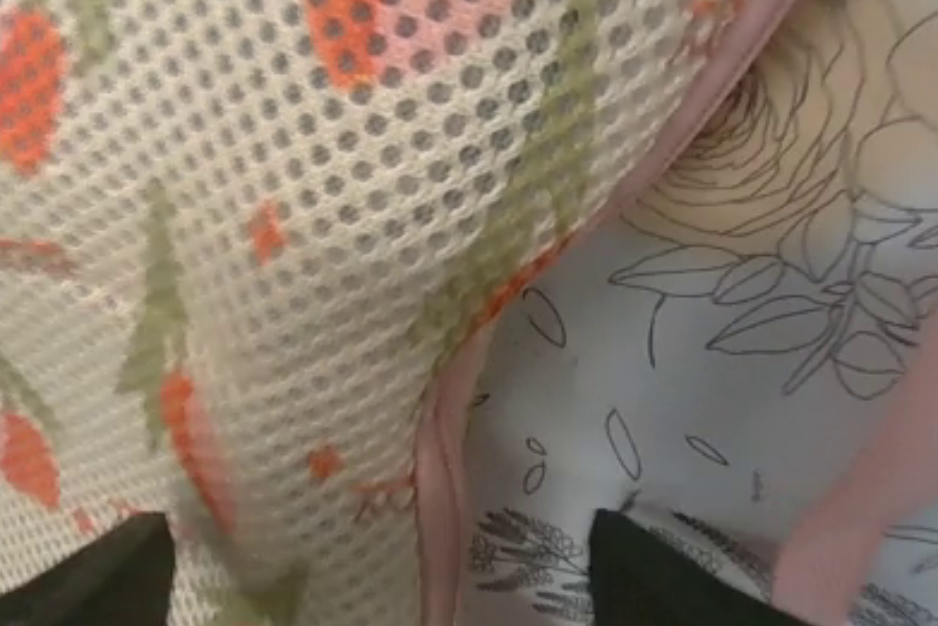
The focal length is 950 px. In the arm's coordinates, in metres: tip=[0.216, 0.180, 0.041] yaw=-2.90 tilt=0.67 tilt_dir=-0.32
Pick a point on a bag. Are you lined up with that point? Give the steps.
Bag: at (176, 142)
Spot straight below the gripper: (378, 532)
Offset right in the picture ≈ -0.014 m
Offset up in the picture ≈ 0.064 m
Picture right, in the arm's axes = (cos(yaw), sin(yaw)) = (cos(-2.90), sin(-2.90)) = (-0.971, -0.239)
Picture up, in the arm's axes = (-sin(yaw), cos(yaw)) = (0.239, -0.971)
Move = offset right × picture right + offset up × picture up = -0.014 × (-0.971, -0.239) + 0.064 × (0.239, -0.971) = (0.029, -0.059) m
Target = tip + move = (0.216, 0.180) + (0.029, -0.059) = (0.245, 0.121) m
Distance to move = √(0.029² + (-0.059)²) = 0.066 m
Lined up (within 0.02 m)? 0.066 ≥ 0.02, so no
